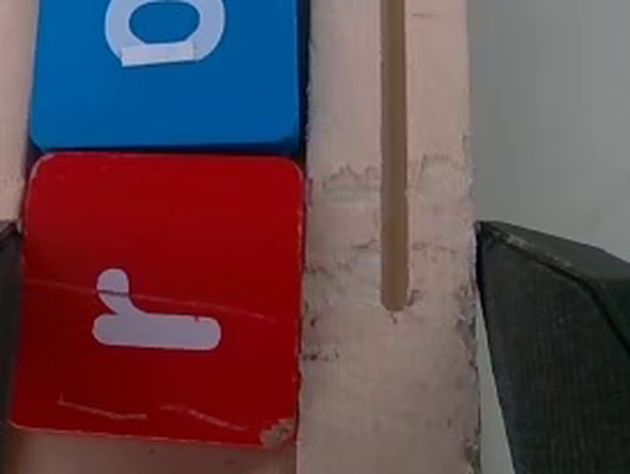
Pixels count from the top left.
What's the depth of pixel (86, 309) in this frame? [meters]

0.096

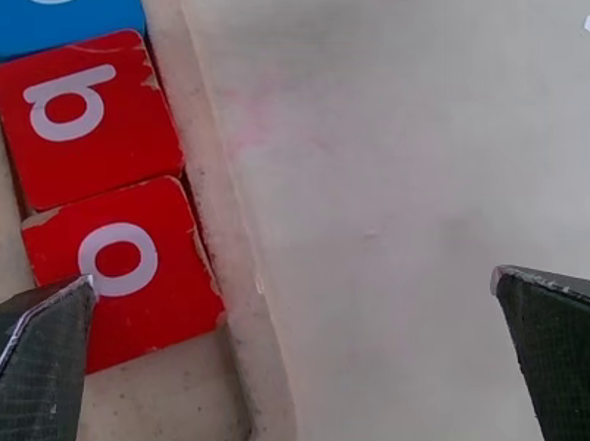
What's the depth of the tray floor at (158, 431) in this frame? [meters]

0.101

